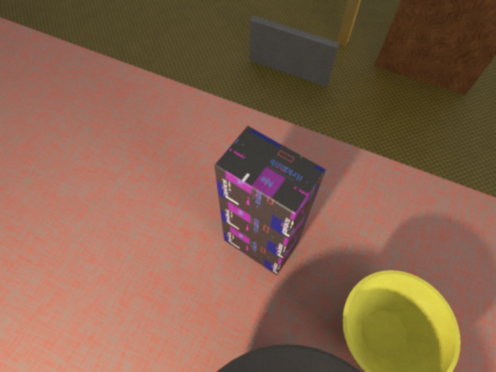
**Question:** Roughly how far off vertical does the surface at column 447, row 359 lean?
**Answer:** Approx. 14 deg

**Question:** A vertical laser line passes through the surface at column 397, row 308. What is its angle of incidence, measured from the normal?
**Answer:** Approx. 50 deg

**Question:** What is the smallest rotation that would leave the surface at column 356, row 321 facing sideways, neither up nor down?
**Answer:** Approx. 38 deg

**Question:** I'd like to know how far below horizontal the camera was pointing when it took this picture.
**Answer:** Approx. 62 deg

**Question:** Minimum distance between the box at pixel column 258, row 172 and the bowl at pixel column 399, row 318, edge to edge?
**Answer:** Approx. 3.2 in

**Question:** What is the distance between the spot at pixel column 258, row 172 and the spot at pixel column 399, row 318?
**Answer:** Approx. 10.8 in

